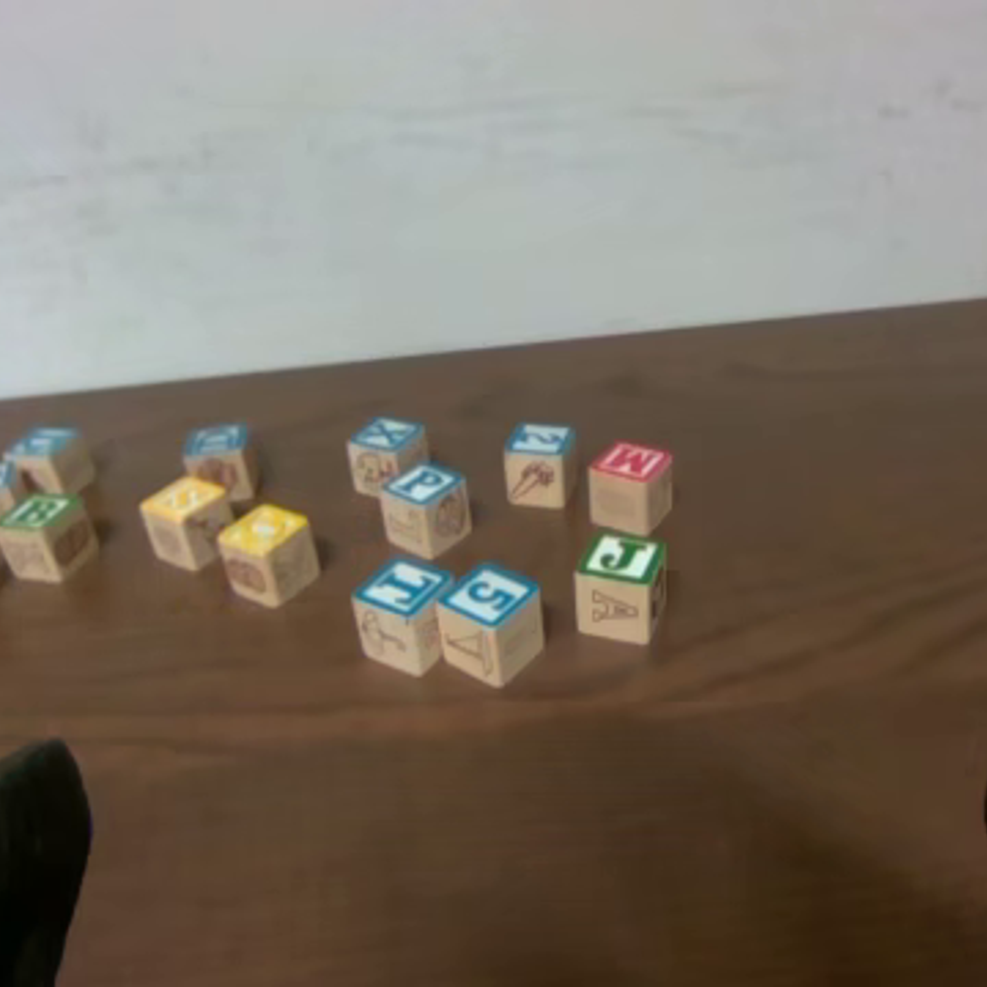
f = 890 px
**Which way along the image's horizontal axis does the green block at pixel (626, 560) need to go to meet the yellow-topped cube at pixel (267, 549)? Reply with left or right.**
left

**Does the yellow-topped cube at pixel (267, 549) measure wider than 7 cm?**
Nope.

